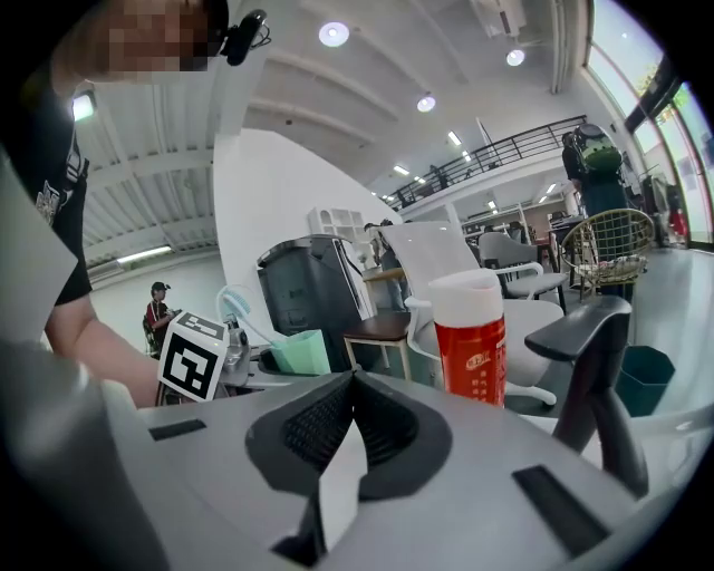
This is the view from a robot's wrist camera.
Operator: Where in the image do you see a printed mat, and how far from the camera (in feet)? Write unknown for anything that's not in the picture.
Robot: unknown
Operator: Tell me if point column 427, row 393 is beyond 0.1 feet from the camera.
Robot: yes
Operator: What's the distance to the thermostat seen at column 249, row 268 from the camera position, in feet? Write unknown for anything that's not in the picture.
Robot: unknown
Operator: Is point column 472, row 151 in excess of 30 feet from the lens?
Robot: no
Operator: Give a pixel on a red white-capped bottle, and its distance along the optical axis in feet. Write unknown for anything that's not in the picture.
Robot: column 472, row 334, 0.3 feet
